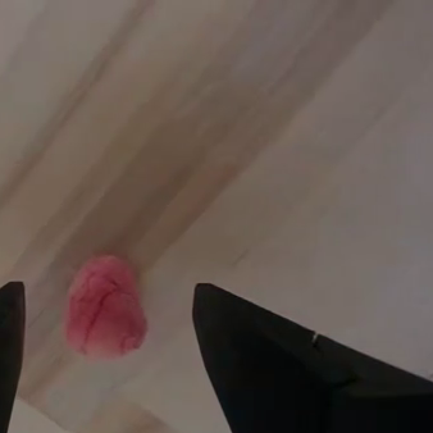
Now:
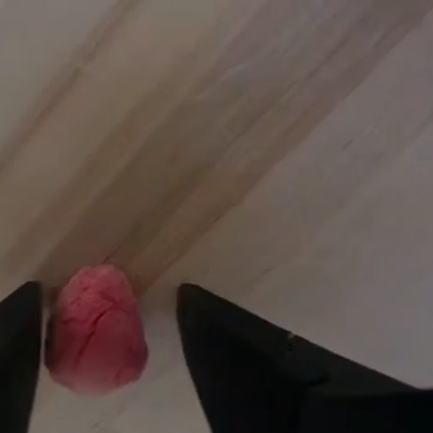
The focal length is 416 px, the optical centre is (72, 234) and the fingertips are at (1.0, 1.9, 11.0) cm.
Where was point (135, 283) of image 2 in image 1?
[136, 267]
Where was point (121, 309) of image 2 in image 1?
[122, 291]
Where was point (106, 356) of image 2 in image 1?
[112, 329]
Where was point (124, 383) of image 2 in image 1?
[128, 351]
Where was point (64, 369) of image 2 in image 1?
[78, 340]
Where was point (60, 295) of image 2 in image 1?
[74, 279]
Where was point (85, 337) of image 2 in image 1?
[93, 314]
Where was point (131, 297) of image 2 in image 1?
[131, 281]
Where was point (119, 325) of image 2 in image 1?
[121, 304]
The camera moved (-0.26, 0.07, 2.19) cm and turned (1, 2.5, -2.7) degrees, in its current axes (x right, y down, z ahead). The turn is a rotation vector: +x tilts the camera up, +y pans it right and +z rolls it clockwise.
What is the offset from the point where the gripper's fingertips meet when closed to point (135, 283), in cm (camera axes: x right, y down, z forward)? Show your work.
Match in image 1: (136, 267)
Lens distortion: small
With the camera's turn undone = (136, 267) rotated by (-1, -2.5, 2.7) degrees = (116, 277)
Disparity in x = 116 - 135 = -19 px
Pixels from centre = 116 - 72 = 44 px
Depth = (focal length × move right - pixels from centre × move ahead) / disparity = (416 × (-0.26) - 44 × 2.19) / (-19) = (-108.16 - 96.36) / (-19) = -204.52 / (-19) = 10.8 cm
Right of the camera = (x - centre x) × depth / focal length = (135 - 72) × 10.8 / 416 = 1.6 cm
Down from the camera = (y - centre y) × depth / focal length = (283 - 234) × 10.8 / 416 = 1.3 cm
Offset = (right, down, depth) - fingertips = (1.6, 1.3, 10.8) - (1.0, 1.9, 11.0) = (0.6, -0.6, -0.2) cm
Would the fingertips close on that exact spot? yes
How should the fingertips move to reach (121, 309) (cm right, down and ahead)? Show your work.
Match in image 1: (122, 291)
Lens distortion: small
With the camera's turn undone = (122, 291) rotated by (-1, -2.5, 2.7) degrees = (101, 300)
Disparity in x = 101 - 121 = -20 px
Pixels from centre = 101 - 72 = 29 px
Depth = (focal length × move right - pixels from centre × move ahead) / disparity = (416 × (-0.26) - 29 × 2.19) / (-20) = (-108.16 - 63.51) / (-20) = -171.67 / (-20) = 8.6 cm
Right of the camera = (x - centre x) × depth / focal length = (121 - 72) × 8.6 / 416 = 1.0 cm
Down from the camera = (y - centre y) × depth / focal length = (309 - 234) × 8.6 / 416 = 1.6 cm
Offset = (right, down, depth) - fingertips = (1.0, 1.6, 8.6) - (1.0, 1.9, 11.0) = (0.0, -0.3, -2.4) cm
Would the fingertips close on that exact spot? maybe
